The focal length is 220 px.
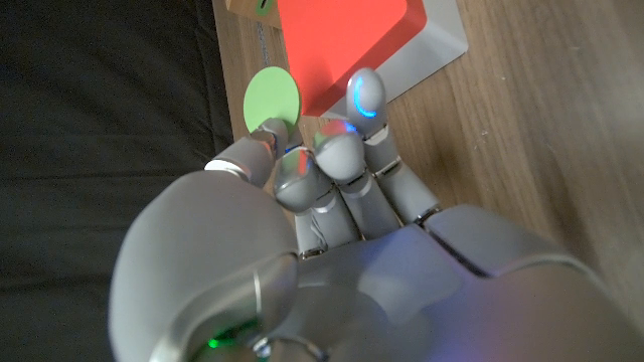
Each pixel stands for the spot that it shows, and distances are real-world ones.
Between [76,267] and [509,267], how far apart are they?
0.659 m

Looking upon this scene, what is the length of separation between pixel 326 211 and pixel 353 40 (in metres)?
0.112

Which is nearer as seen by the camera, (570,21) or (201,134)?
(570,21)

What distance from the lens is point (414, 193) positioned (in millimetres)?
97

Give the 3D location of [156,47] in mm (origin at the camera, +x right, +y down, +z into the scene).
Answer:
(-416, -332, 581)

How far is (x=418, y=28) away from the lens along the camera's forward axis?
13.1 cm

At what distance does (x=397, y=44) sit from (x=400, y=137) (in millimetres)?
87

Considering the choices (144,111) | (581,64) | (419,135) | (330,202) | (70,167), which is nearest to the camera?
(330,202)

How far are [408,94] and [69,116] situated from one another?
0.659 meters

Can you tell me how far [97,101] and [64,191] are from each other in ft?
0.628

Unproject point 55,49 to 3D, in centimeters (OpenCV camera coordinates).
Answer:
(-55.5, -26.8, 47.7)

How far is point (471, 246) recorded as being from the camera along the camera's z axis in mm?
65

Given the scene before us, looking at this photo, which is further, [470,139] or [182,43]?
[182,43]

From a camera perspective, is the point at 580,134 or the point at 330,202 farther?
the point at 580,134

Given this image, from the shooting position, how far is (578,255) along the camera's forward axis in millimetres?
130

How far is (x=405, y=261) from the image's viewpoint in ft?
0.217

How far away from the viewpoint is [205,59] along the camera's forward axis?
643 millimetres

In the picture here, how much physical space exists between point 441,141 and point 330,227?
136mm

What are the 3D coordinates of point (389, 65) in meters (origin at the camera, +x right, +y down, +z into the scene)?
(0.053, -0.080, 0.161)

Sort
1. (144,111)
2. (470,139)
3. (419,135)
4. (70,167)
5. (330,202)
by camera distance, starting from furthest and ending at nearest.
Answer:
(144,111)
(70,167)
(419,135)
(470,139)
(330,202)

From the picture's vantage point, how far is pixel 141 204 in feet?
1.665

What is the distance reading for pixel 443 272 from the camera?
0.198ft

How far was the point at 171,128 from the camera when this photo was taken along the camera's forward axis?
566 mm
